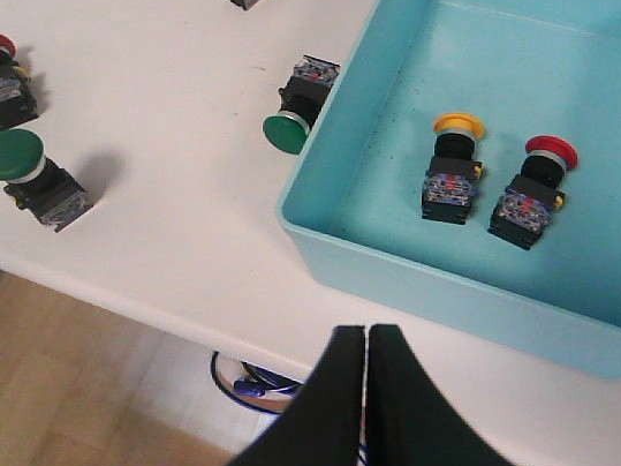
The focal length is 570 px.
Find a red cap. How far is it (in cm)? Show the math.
Location: (548, 143)
Opposite edges: (530, 139), (578, 160)
Size in pixels = sqrt((578 - 530)^2 + (160 - 139)^2) = 52 px
True size: about 3.6 cm
Depth = focal length * true size / size in pixels = 570 * 3.6 / 52 = 39.5 cm
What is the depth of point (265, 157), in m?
0.448
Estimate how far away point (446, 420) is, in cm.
7.9
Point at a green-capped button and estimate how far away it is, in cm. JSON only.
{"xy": [21, 149], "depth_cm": 35.8}
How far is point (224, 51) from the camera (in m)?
0.499
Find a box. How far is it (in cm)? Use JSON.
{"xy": [611, 58], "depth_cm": 48.6}
